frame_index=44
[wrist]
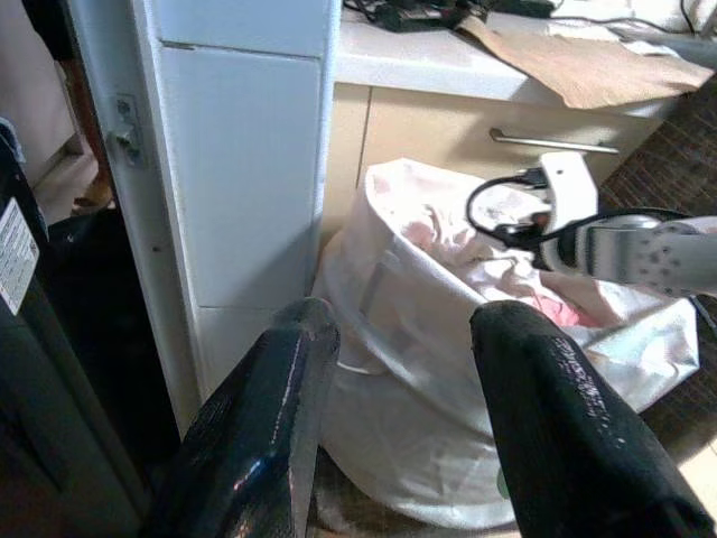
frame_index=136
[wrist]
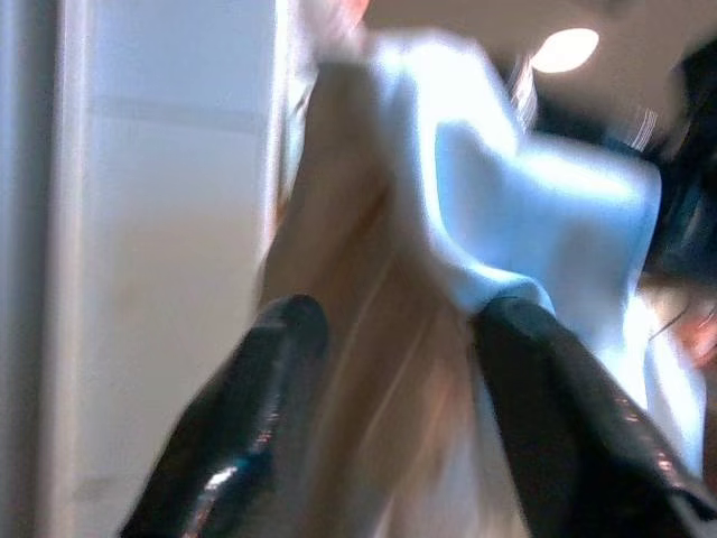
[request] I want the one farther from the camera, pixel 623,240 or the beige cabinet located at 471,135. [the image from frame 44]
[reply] beige cabinet located at 471,135
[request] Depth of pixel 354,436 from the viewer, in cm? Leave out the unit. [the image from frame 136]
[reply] 10.8
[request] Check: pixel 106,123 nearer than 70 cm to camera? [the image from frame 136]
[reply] yes
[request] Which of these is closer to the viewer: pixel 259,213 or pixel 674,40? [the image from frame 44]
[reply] pixel 259,213
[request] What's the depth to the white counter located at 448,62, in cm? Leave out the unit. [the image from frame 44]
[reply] 59.4
